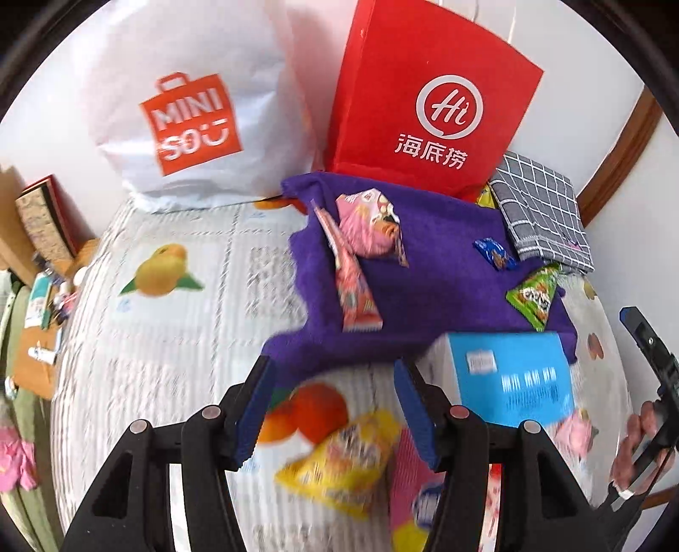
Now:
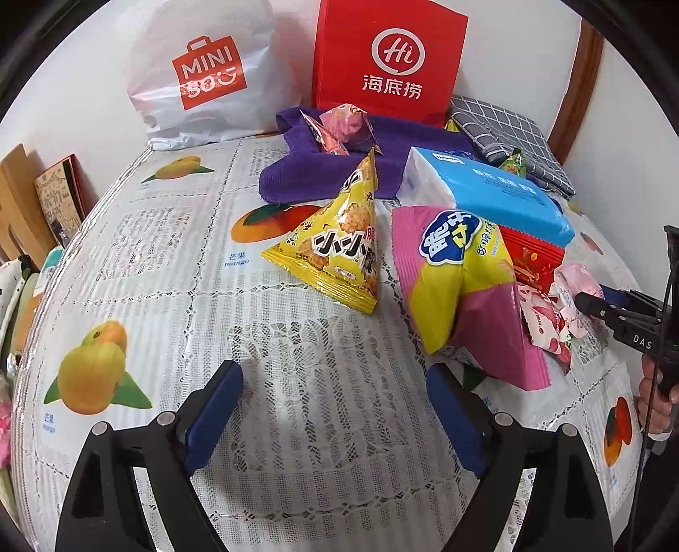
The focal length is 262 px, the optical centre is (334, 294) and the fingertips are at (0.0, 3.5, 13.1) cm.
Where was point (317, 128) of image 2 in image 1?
[333, 239]
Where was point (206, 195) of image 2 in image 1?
[197, 345]
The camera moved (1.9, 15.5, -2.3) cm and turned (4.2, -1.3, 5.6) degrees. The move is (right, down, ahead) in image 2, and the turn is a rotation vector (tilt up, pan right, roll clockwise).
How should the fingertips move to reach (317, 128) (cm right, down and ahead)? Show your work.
Same point in image 1: (333, 239)
Lens distortion: too large to triangulate
Depth ≈ 24.8 cm
Right of the camera ≈ -1.9 cm
Down from the camera ≈ -18.4 cm
Offset = (right, down, depth) − fingertips = (-1.9, -18.4, 24.8) − (0.0, 3.5, 13.1) = (-1.9, -21.9, 11.7) cm
Would closing now pinch that exact spot? no
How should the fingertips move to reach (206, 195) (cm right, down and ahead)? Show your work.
Same point in image 1: (197, 345)
Lens distortion: too large to triangulate
Depth ≈ 20.5 cm
Right of the camera ≈ -11.7 cm
Down from the camera ≈ -9.0 cm
Offset = (right, down, depth) − fingertips = (-11.7, -9.0, 20.5) − (0.0, 3.5, 13.1) = (-11.7, -12.5, 7.4) cm
Would closing now pinch that exact spot? no
